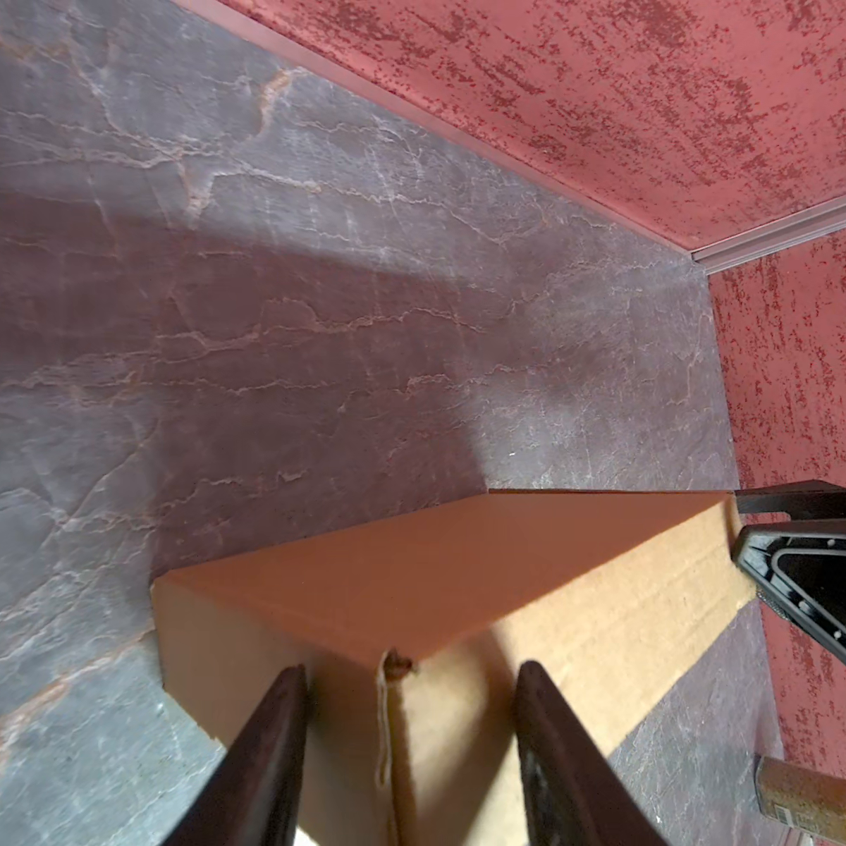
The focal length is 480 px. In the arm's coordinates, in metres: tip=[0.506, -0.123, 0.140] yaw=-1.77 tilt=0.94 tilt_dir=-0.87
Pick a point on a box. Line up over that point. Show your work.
Box: pixel (395, 724)
Spot straight below the gripper: (407, 695)
Offset right in the image ≈ -0.015 m
Offset up in the image ≈ 0.001 m
Image right, in the arm's axes = (cos(yaw), sin(yaw)) = (cos(-1.77), sin(-1.77)) = (-0.198, -0.980)
Image up, in the arm's axes = (-sin(yaw), cos(yaw)) = (0.980, -0.198)
Move = offset right × image right + offset up × image up = -0.015 × (-0.198, -0.980) + 0.001 × (0.980, -0.198) = (0.004, 0.015) m
Goal = tip + move = (0.506, -0.123) + (0.004, 0.015) = (0.510, -0.108) m
Length of the move = √(0.004² + 0.015²) = 0.016 m
Lined up before the move (within 0.02 m)? 0.016 < 0.02, so yes
